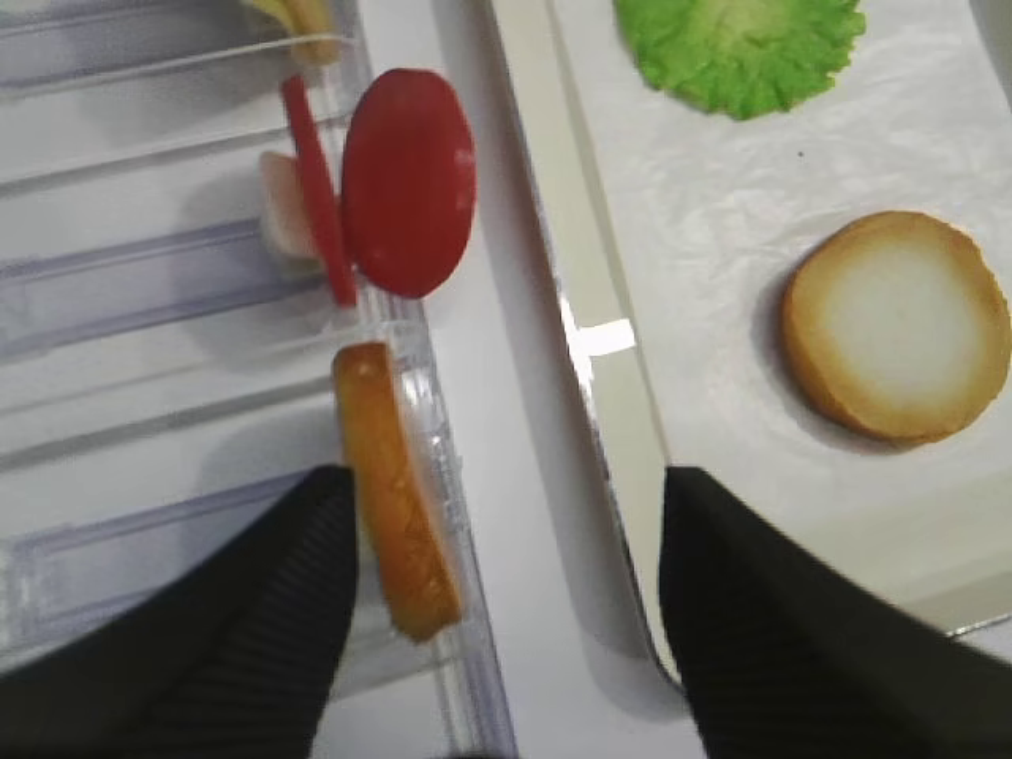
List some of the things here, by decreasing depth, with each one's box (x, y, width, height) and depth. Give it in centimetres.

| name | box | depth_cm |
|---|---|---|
| green lettuce leaf | [615, 0, 252, 120] | 35.7 |
| white tray | [493, 0, 519, 678] | 33.9 |
| brown bread bun | [781, 212, 231, 232] | 32.1 |
| white tray | [0, 0, 515, 756] | 31.2 |
| red tomato slice | [342, 70, 134, 227] | 27.7 |
| red tomato slice | [281, 76, 76, 231] | 25.4 |

